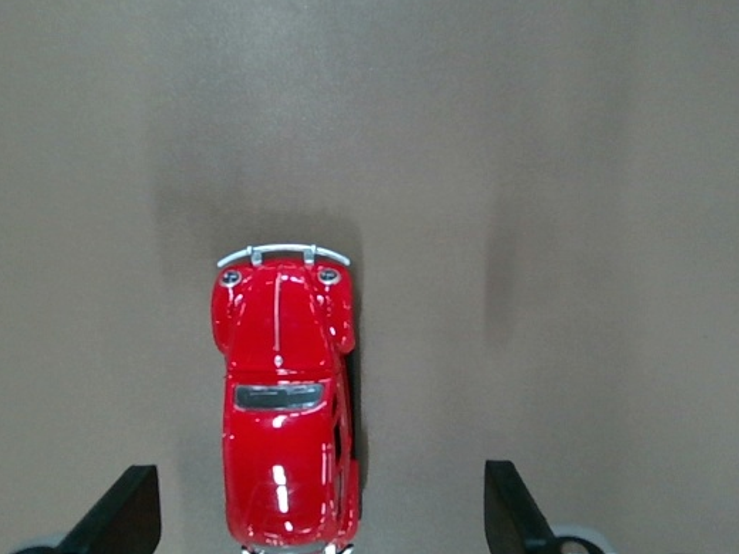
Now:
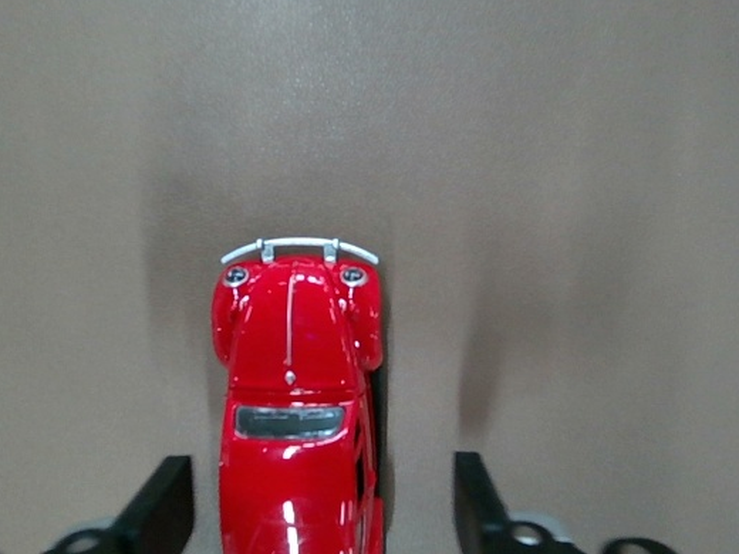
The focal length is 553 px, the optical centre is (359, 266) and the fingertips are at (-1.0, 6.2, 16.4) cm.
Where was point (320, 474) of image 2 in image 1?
[304, 439]
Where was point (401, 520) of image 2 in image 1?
[374, 479]
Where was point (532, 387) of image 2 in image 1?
[484, 366]
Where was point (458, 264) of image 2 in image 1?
[418, 263]
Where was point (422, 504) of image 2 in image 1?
[392, 465]
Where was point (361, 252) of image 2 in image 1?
[335, 255]
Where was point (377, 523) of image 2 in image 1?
[353, 480]
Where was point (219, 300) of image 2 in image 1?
[217, 298]
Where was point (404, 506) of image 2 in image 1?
[377, 467]
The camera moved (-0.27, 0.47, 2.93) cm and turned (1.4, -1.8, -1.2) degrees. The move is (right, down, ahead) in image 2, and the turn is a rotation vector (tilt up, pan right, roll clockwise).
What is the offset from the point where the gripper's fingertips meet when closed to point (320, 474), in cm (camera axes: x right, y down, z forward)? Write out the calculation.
Match in image 1: (304, 439)
Lens distortion: small
Without the rotation = (304, 439) rotated by (-1.4, 1.8, 1.2) degrees = (317, 452)
Disparity in y = 452 - 474 = -22 px
Pixels from centre = 452 - 266 = 186 px
Depth = (focal length * move down - pixels from centre * move ahead) / disparity = (553 * 0.47 - 186 * 2.93) / (-22) = (259.91 - 544.98) / (-22) = -285.07 / (-22) = 13.0 cm
Right of the camera = (x - centre x) * depth / focal length = (320 - 359) * 13.0 / 553 = -0.9 cm
Down from the camera = (y - centre y) * depth / focal length = (474 - 266) * 13.0 / 553 = 4.9 cm
From the fingertips = (right, down, depth) - fingertips = (-0.9, 4.9, 13.0) - (-1.0, 6.2, 16.4) = (0.1, -1.3, -3.4) cm
If I closed now, would that point be between the fingertips? maybe
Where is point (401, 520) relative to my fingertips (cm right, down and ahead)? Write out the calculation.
Match in image 1: (374, 479)
Lens distortion: small
Without the rotation = (374, 479) rotated by (-1.4, 1.8, 1.2) degrees = (387, 495)
Disparity in y = 495 - 520 = -25 px
Pixels from centre = 495 - 266 = 229 px
Depth = (focal length * move down - pixels from centre * move ahead) / disparity = (553 * 0.47 - 229 * 2.93) / (-25) = (259.91 - 670.97) / (-25) = -411.06 / (-25) = 16.4 cm
Right of the camera = (x - centre x) * depth / focal length = (401 - 359) * 16.4 / 553 = 1.2 cm
Down from the camera = (y - centre y) * depth / focal length = (520 - 266) * 16.4 / 553 = 7.5 cm
From the fingertips = (right, down, depth) - fingertips = (1.2, 7.5, 16.4) - (-1.0, 6.2, 16.4) = (2.2, 1.3, 0.0) cm
If I closed now, would that point be between the fingertips? maybe
